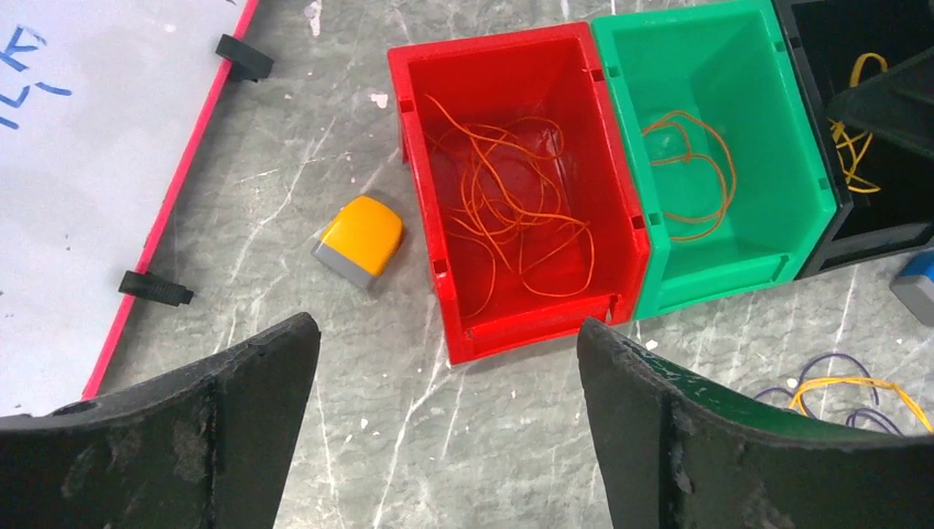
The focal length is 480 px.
> If someone looks at this photo as it is, which side, right or left, should they search for the whiteboard at (111, 66)?
[A] right
[B] left
B
> Suppose the whiteboard at (111, 66) gets flicked horizontally so it crosses the whole picture before leaving. Does it go right or left?
[A] right
[B] left
A
